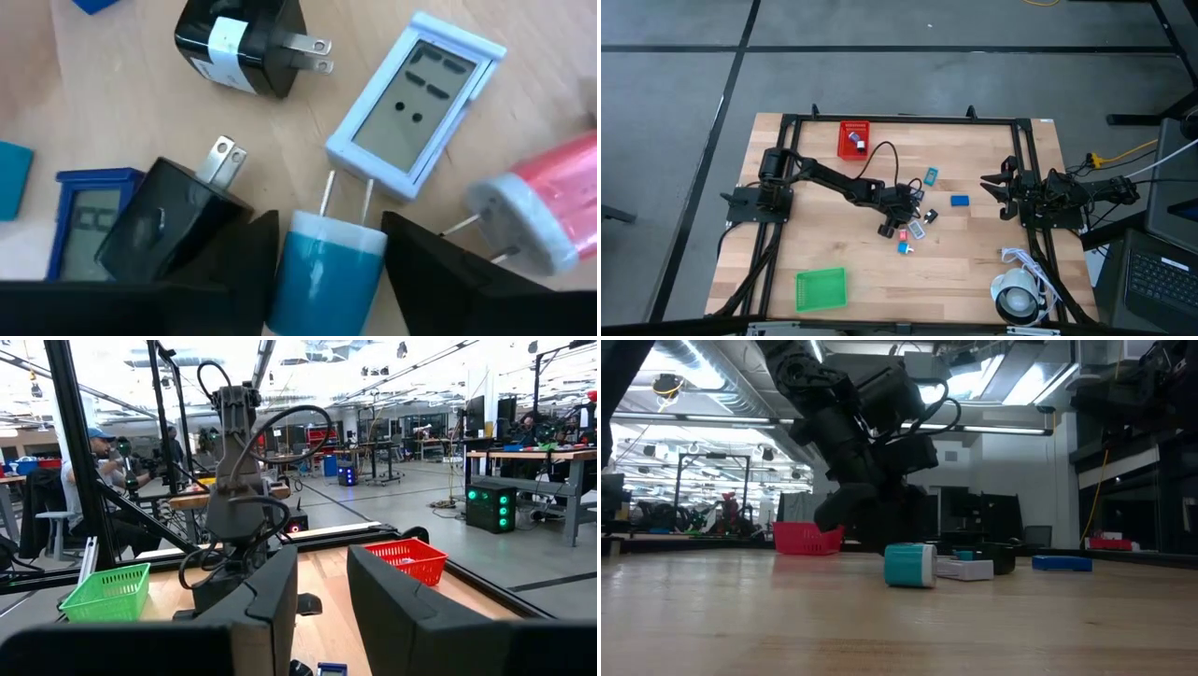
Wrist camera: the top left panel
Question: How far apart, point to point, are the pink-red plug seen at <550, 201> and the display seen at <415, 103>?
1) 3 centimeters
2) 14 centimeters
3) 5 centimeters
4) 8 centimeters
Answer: 3) 5 centimeters

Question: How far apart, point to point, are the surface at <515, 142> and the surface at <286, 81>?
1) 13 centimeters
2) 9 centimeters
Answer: 2) 9 centimeters

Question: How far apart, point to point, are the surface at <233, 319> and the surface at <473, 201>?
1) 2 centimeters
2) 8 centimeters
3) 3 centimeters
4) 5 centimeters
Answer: 2) 8 centimeters

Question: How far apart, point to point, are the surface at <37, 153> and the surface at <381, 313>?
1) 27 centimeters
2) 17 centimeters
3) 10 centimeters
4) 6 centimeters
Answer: 2) 17 centimeters

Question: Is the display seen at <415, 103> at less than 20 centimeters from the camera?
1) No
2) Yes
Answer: 2) Yes

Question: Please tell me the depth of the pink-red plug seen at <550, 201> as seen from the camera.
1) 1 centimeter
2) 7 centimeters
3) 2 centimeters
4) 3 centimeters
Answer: 2) 7 centimeters

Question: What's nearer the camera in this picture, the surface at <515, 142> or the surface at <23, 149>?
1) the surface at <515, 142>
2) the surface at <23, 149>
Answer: 1) the surface at <515, 142>

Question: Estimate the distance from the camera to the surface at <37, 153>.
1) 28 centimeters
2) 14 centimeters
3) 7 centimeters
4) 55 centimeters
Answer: 2) 14 centimeters

